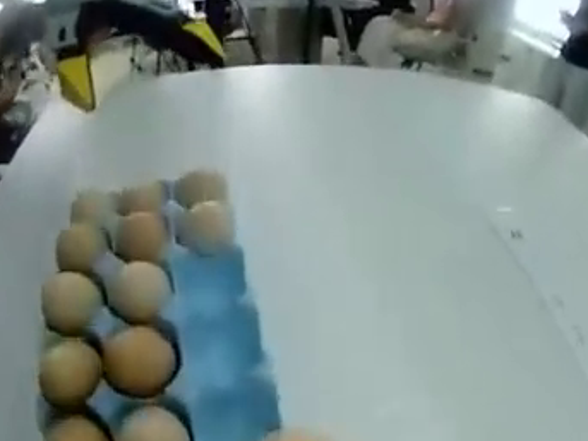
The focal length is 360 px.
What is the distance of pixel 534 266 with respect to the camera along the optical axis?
0.300 m

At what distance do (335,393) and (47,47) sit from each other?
1.014ft

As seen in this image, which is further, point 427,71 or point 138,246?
point 427,71

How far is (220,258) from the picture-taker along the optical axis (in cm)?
23.9

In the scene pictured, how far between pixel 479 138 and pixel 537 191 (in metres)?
0.130

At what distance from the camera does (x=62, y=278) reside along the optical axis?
191 millimetres

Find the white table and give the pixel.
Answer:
(463, 302)

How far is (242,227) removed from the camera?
0.302m

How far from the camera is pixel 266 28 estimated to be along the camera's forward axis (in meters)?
2.181

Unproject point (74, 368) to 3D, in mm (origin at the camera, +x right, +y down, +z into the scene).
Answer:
(-119, 73, 155)

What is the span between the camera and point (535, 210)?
37.5 cm

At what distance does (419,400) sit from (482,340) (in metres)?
0.077

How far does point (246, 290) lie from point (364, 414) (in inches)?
4.12

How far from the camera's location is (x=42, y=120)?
0.491 m

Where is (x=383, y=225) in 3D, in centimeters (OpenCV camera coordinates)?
(7.9, 0.3, 31.6)

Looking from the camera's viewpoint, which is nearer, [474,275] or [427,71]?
[474,275]

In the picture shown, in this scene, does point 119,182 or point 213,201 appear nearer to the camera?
point 213,201

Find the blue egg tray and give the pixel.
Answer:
(228,371)

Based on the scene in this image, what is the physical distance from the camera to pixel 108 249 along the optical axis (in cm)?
23.4
